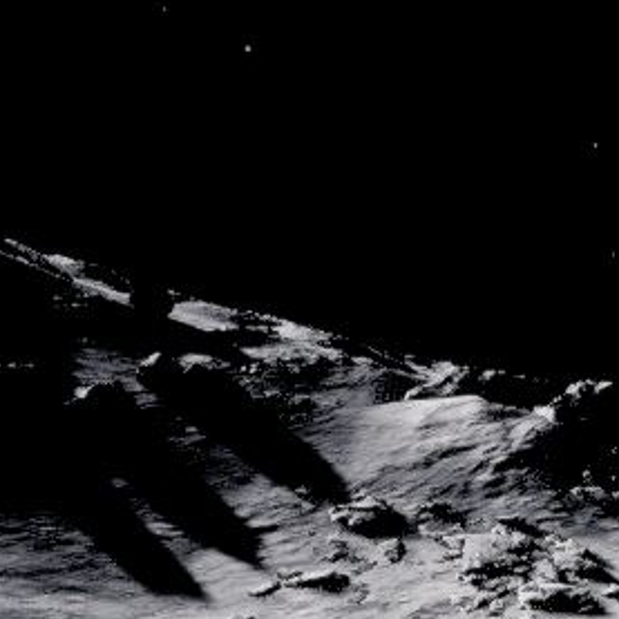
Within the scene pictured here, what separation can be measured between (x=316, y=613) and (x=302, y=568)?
3.32 meters

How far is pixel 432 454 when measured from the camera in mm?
35346

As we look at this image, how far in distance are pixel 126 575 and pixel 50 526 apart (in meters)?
4.53

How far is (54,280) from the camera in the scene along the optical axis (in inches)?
2488

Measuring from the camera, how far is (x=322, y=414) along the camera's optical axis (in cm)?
4158

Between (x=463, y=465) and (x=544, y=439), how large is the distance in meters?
4.98

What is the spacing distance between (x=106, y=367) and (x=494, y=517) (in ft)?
88.3

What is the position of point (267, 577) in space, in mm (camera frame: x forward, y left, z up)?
(25438, 1551, -9970)

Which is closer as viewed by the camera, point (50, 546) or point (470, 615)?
point (470, 615)

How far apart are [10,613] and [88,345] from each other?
29.8 m

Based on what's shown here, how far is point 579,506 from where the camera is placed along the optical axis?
29877mm

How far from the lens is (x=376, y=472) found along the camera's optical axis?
112 ft

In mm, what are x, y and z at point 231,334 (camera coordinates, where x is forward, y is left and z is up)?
(56339, 5587, -2452)

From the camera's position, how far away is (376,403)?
4347 cm

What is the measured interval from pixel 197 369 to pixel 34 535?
17139 mm

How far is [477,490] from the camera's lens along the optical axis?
105 feet

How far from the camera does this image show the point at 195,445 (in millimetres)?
36814

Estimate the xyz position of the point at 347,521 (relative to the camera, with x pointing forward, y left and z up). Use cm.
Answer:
(2962, -164, -923)

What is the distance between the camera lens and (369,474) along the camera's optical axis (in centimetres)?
3385
